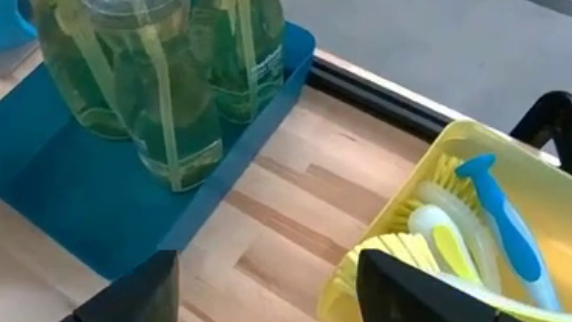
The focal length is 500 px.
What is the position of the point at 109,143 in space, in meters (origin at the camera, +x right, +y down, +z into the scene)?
(-0.160, -0.016, 0.435)

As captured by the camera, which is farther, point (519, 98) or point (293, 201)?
point (519, 98)

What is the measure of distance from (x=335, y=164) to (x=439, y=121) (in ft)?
0.312

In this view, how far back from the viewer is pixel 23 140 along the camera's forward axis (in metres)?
0.407

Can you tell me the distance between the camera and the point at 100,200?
407mm

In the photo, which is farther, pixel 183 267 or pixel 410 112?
pixel 410 112

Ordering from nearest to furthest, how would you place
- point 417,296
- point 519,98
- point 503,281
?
point 417,296 → point 503,281 → point 519,98

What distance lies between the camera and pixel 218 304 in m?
0.370

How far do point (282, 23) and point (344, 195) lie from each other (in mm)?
147

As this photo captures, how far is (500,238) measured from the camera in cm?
36.9

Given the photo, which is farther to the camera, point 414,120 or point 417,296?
point 414,120

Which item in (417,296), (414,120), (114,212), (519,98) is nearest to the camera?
(417,296)

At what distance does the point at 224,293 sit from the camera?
37.4 centimetres

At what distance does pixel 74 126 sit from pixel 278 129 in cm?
18.8

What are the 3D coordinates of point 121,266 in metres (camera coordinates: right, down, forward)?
(-0.131, 0.083, 0.380)

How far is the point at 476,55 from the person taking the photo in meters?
1.654

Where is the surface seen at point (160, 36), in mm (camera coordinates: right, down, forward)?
(-70, -69, 271)

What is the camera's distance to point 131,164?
0.425m

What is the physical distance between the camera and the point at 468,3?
1769 millimetres

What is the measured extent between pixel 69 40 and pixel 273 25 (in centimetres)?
14.9

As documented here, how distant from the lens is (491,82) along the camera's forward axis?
160.3cm

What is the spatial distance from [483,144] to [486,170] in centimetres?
1.9

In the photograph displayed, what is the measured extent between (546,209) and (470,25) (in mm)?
1472
